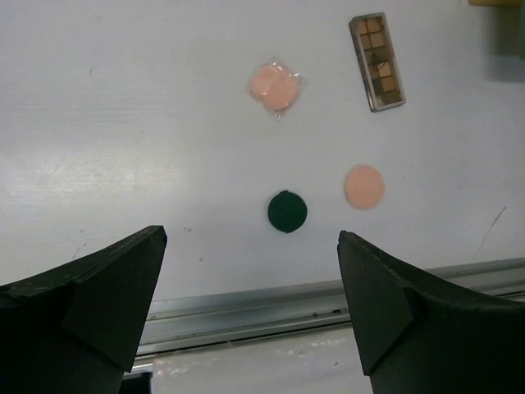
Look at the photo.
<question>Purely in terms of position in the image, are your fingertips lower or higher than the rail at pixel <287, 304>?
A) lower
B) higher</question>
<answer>B</answer>
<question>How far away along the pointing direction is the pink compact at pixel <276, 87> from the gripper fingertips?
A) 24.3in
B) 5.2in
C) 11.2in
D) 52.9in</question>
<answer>C</answer>
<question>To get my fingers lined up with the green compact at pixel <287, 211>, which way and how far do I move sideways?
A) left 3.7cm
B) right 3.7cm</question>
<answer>B</answer>
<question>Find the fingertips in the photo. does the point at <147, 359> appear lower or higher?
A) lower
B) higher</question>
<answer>A</answer>
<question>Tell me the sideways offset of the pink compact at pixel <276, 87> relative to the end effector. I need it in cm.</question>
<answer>Right 2.0cm</answer>
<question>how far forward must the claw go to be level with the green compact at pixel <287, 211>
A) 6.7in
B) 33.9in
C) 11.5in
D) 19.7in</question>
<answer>A</answer>
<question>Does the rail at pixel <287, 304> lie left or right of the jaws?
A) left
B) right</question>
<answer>B</answer>
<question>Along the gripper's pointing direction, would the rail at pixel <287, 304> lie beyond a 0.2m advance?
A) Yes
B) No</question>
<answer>B</answer>
